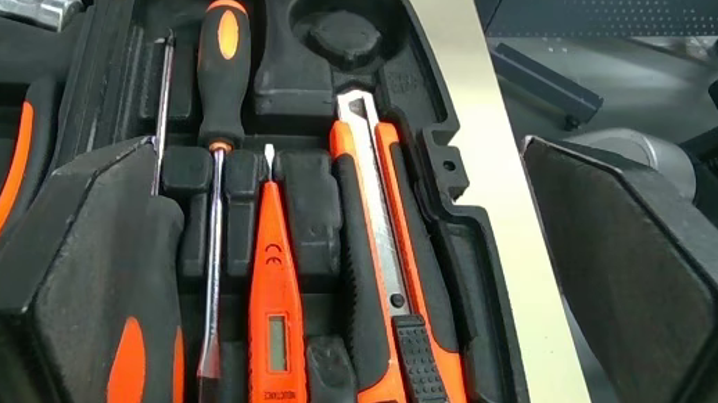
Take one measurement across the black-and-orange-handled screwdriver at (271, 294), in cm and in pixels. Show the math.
Physical span ≈ 1.6 cm
Opposite edges: (251, 294), (300, 294)
Apparent span = 300 - 251 = 49 px
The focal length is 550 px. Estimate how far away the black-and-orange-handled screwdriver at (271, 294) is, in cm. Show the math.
Distance = focal length * physical span / apparent span = 550 * 1.6 / 49 = 18.0 cm
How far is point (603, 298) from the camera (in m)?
0.078
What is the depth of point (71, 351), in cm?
6.6
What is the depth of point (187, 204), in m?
0.201
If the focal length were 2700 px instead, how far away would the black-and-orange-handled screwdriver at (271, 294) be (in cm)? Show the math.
Distance = focal length * physical span / apparent span = 2700 * 1.6 / 49 = 88.2 cm
